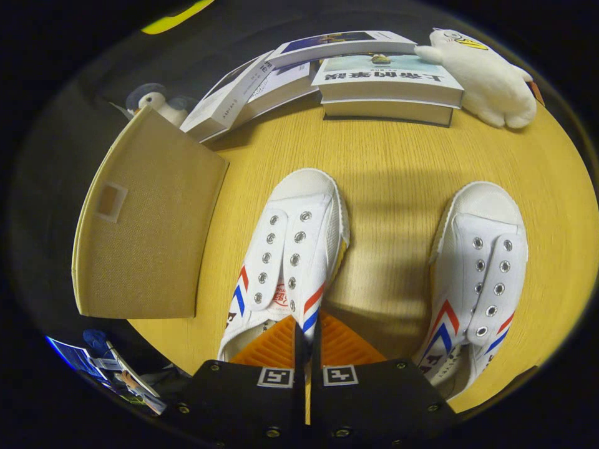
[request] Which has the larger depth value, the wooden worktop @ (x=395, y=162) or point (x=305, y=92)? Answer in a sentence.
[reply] Looking at the wooden worktop @ (x=395, y=162) and point (x=305, y=92), the one further back is point (x=305, y=92).
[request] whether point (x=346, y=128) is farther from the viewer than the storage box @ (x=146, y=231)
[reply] yes
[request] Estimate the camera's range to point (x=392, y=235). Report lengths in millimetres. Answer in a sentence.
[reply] Seen from the camera, point (x=392, y=235) lies at a depth of 170 millimetres.
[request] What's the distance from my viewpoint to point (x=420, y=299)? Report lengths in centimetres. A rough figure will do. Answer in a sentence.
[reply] The depth of point (x=420, y=299) is 14 centimetres.
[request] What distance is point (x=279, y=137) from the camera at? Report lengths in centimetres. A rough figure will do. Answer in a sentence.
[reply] Seen from the camera, point (x=279, y=137) lies at a depth of 27 centimetres.
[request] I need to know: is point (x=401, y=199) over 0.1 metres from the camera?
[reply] yes
